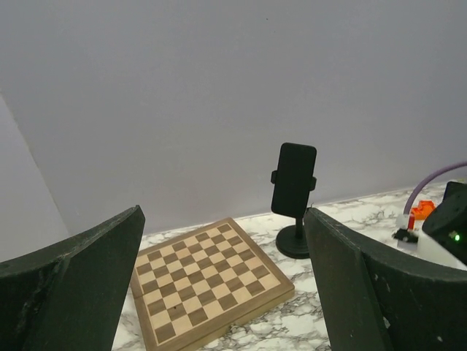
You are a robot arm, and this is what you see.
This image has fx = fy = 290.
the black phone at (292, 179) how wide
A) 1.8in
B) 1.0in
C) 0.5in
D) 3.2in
D
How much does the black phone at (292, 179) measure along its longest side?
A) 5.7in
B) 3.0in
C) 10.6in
A
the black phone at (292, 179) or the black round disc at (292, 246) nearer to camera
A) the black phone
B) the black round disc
A
